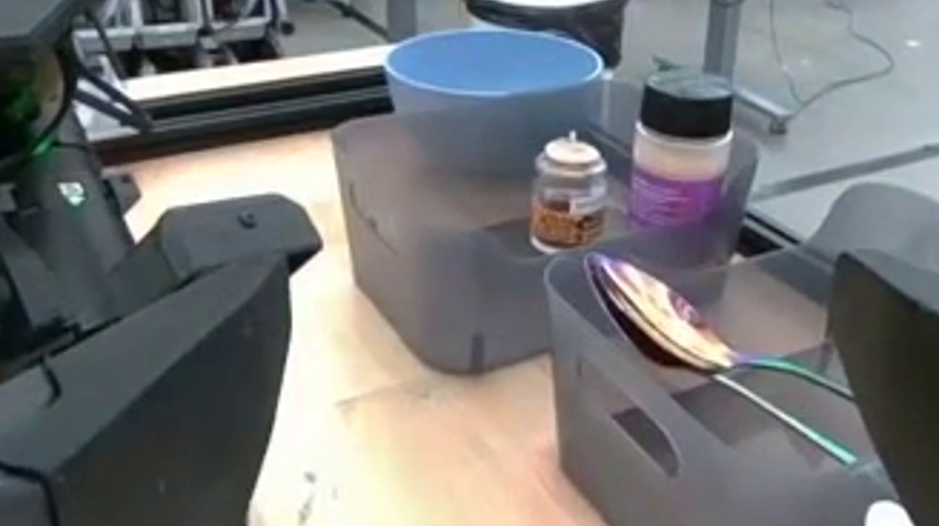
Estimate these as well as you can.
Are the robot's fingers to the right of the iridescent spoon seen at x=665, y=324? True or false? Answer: false
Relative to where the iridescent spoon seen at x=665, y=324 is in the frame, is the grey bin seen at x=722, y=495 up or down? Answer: down
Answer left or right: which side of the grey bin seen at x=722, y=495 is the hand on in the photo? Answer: left
